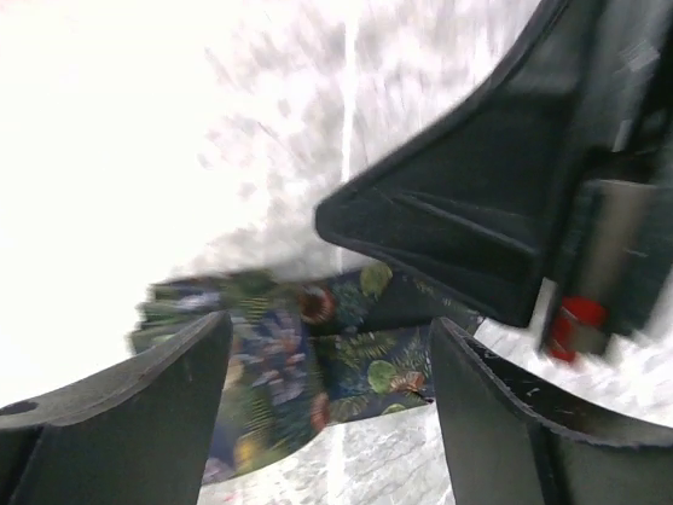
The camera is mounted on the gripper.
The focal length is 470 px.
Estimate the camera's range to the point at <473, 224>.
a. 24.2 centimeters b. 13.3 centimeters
b. 13.3 centimeters
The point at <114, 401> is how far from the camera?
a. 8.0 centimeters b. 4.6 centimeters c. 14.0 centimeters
a. 8.0 centimeters
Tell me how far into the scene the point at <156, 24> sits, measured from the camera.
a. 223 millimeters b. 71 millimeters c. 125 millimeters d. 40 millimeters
a. 223 millimeters
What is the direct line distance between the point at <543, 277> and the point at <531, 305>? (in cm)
0.9 centimeters
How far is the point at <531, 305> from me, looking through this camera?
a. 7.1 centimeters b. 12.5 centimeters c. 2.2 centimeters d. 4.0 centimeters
b. 12.5 centimeters
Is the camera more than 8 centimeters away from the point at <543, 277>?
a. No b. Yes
b. Yes
